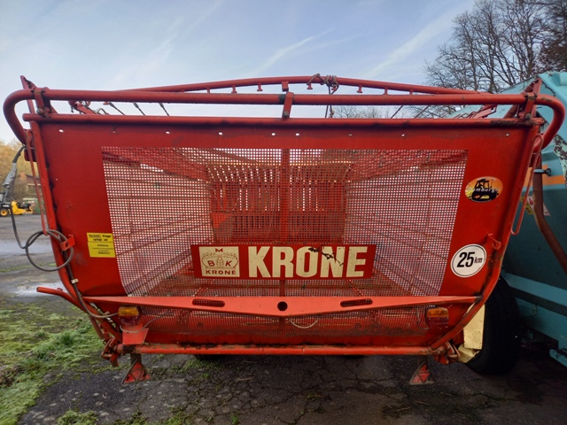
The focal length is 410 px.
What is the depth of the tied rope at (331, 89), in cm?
220.0
